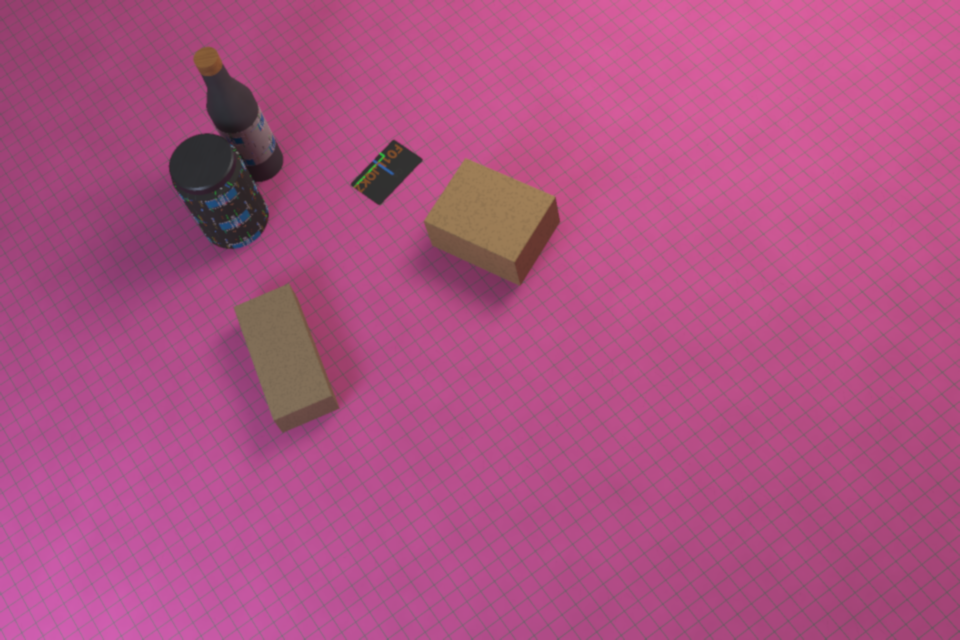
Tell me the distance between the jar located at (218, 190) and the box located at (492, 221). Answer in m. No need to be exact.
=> 0.3 m
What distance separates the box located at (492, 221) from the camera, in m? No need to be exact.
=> 1.7 m
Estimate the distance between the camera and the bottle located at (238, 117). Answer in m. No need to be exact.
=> 1.7 m
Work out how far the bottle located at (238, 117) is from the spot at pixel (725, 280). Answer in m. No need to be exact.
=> 0.6 m
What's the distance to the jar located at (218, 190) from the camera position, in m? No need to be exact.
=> 1.7 m
